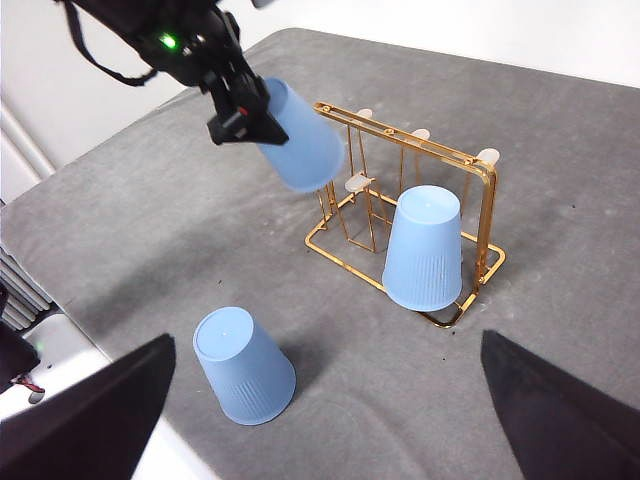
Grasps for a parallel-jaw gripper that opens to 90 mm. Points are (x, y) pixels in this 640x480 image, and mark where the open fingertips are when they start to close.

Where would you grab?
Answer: [[410, 176], [425, 157]]

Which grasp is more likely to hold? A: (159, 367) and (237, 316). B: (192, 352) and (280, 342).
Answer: B

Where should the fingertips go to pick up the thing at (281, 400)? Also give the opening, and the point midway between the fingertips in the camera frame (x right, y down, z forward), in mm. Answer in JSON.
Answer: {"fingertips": [[198, 385], [275, 328]], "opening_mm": 85, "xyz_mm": [-83, 109, 418]}

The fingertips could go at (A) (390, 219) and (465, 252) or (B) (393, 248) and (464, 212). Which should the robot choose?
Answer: A

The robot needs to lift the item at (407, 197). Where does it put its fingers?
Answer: [[380, 242], [473, 237]]

